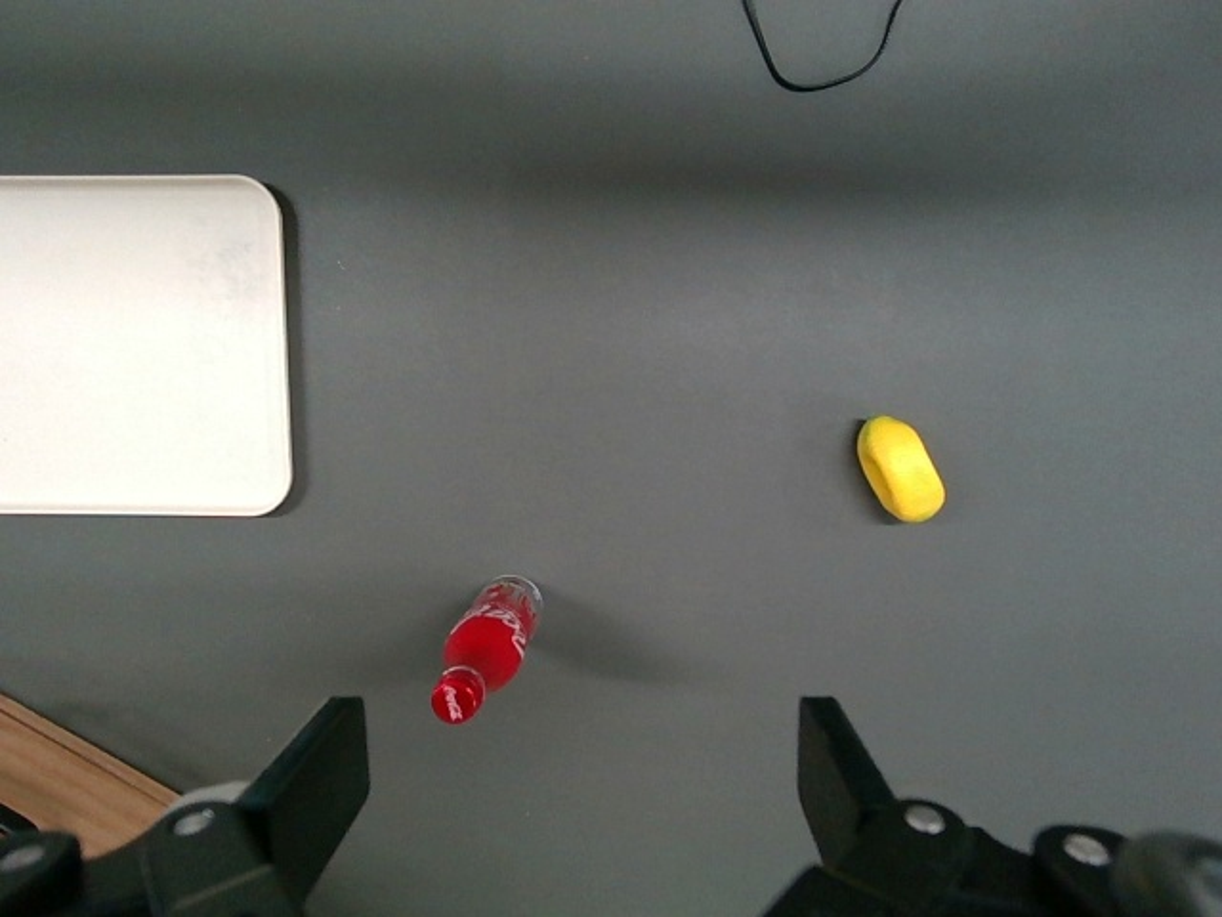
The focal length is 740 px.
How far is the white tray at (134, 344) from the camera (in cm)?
59.8
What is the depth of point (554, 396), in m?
0.591
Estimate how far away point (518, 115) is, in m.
0.569
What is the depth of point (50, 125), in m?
0.576
